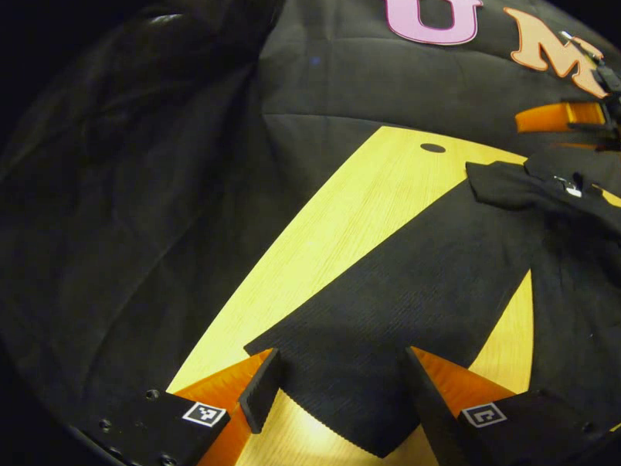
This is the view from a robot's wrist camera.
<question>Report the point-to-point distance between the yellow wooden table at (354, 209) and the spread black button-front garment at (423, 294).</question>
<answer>129mm</answer>
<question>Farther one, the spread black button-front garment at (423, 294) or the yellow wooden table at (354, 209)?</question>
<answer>the yellow wooden table</answer>
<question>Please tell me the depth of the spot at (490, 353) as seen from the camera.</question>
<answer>115mm</answer>
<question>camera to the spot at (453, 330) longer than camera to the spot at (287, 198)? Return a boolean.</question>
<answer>false</answer>
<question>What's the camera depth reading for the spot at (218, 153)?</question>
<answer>575mm</answer>
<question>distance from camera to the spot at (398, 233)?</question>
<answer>220mm</answer>
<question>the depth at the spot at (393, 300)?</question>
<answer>163mm</answer>
